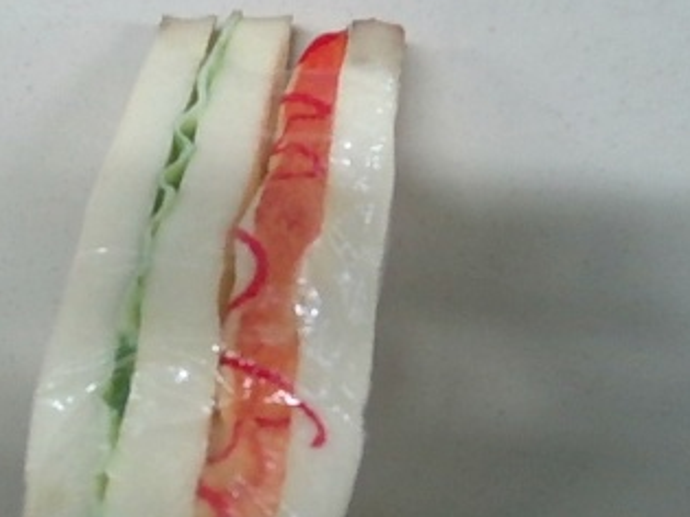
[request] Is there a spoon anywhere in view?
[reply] No, there is no spoon in view.
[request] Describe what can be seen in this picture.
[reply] A sandwich in clear wrapping, with green and orange-red fillings between slices of white bread, lies on a plain pale grey surface.
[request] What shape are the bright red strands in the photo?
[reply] They are thin and curved.
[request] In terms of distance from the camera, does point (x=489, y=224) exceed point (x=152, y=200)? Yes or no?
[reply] Yes.
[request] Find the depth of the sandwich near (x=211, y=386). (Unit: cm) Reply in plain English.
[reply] The depth of the sandwich near (x=211, y=386) is 11cm.
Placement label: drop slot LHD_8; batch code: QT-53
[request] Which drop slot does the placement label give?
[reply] LHD_8
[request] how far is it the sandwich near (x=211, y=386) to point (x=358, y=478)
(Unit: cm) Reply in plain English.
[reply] In the real scene, the sandwich near (x=211, y=386) and point (x=358, y=478) are separated by 11cm, point to point.
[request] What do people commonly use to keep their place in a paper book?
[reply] A bookmark
